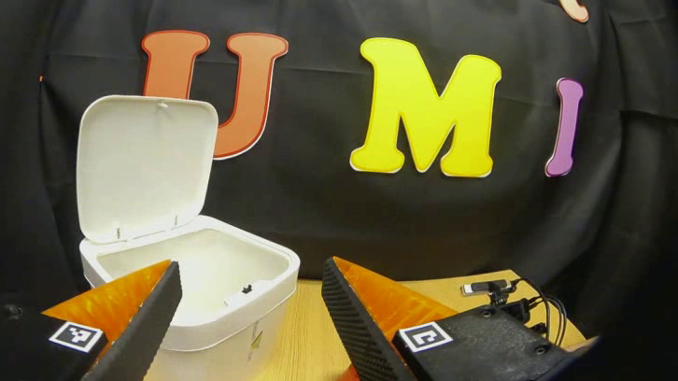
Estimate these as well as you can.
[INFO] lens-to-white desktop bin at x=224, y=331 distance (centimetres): 22.1
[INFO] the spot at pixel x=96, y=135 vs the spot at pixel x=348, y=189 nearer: spot at pixel x=96, y=135
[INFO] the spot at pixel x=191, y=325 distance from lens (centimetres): 18.8
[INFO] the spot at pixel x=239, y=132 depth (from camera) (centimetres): 51.9
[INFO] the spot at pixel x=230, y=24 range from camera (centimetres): 46.9
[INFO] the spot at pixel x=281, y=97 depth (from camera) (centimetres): 51.6
